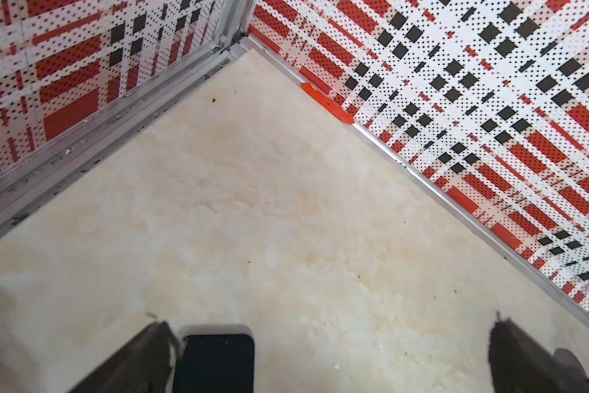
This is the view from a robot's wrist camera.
the move, not forward, that aims the claw at the textured black phone at (x=215, y=388) (centimetres)? Answer in a sentence. Move 9.9 cm left and 22.0 cm down to align with the textured black phone at (x=215, y=388).
After a 6 cm push forward along its pointing axis, is the end effector still shy of the textured black phone at (x=215, y=388)? (Y/N) Y
